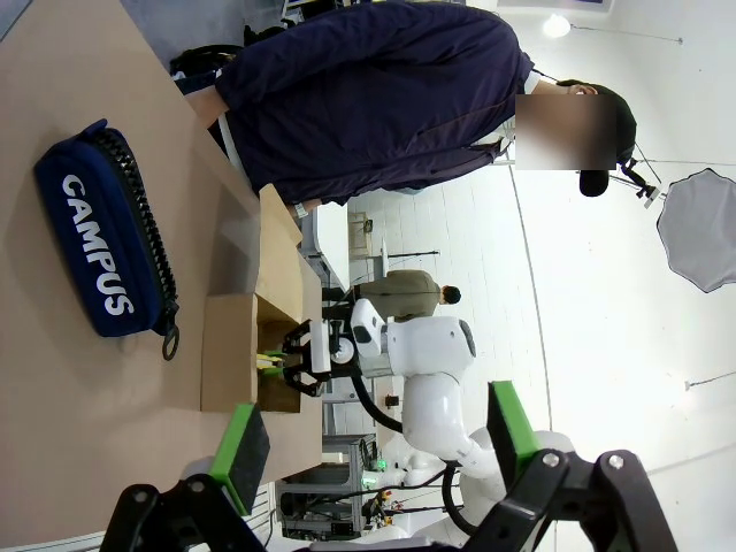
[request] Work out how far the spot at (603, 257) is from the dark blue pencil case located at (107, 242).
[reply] About 4766 millimetres.
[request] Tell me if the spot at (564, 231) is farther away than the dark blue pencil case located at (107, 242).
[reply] Yes.
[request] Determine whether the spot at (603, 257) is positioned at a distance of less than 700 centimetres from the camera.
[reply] Yes.
